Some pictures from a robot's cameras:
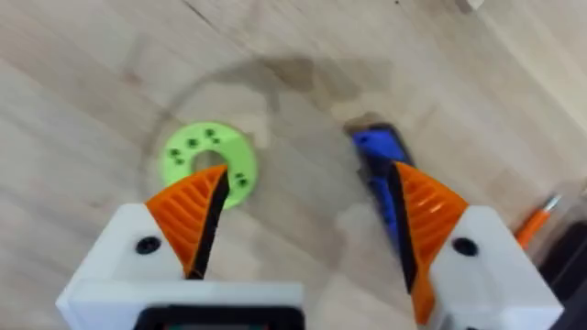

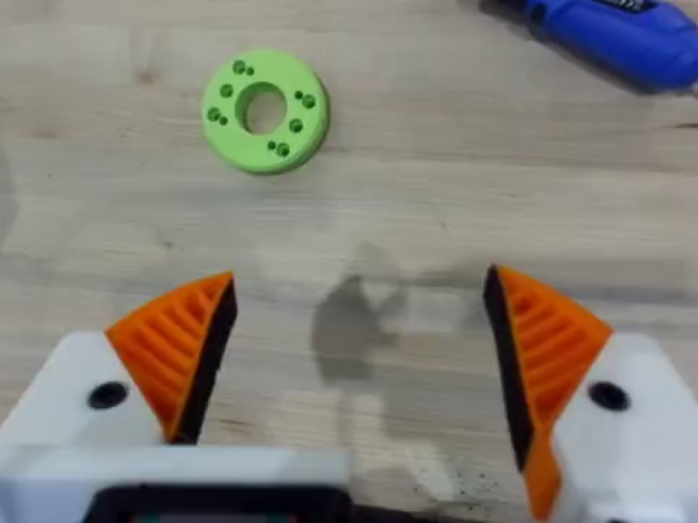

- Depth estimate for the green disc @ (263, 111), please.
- 0.39 m from the camera.
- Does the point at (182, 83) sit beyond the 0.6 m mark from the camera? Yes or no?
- no
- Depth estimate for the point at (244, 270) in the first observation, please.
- Estimated at 0.38 m.
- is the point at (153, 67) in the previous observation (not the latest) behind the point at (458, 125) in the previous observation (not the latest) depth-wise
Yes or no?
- no
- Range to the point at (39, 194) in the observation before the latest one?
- Around 0.32 m.
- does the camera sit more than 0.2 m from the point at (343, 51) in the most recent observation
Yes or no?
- yes
